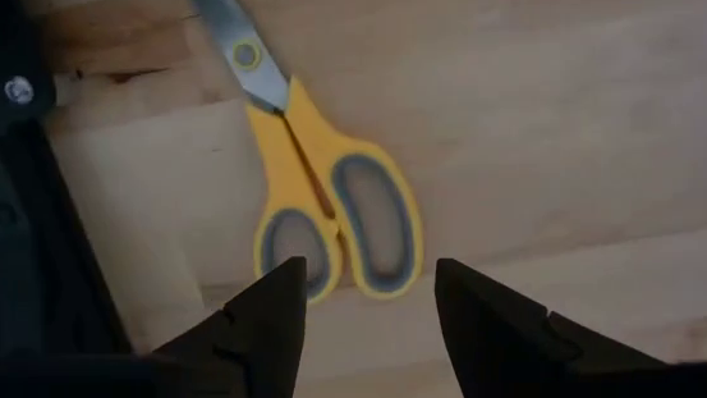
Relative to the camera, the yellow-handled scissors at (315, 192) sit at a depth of 17 centimeters.
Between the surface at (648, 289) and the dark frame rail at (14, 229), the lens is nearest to the dark frame rail at (14, 229).
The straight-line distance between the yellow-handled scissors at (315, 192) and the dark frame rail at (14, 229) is 12 centimeters.
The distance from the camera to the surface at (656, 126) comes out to 18 centimeters.
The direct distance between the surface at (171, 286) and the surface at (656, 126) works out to 22 centimeters.
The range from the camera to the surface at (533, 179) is 18 centimeters.
